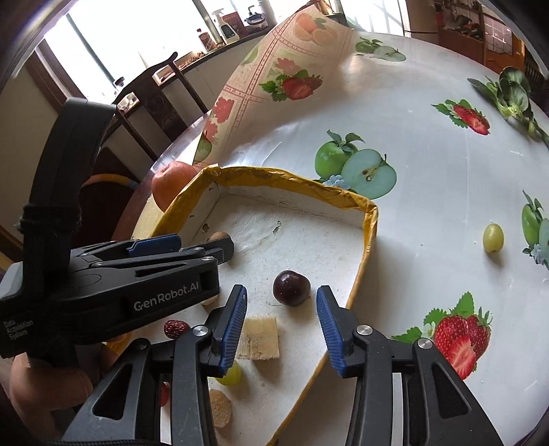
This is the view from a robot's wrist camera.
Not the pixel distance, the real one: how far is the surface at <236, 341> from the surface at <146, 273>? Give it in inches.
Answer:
approx. 2.0 in
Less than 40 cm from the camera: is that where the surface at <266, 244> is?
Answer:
yes
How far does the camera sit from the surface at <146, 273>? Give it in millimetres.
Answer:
approx. 76 mm
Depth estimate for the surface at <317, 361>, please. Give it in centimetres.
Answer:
approx. 13.5 cm
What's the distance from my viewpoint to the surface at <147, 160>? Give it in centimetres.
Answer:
approx. 91.5 cm
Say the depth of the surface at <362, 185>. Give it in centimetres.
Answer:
approx. 19.3 cm
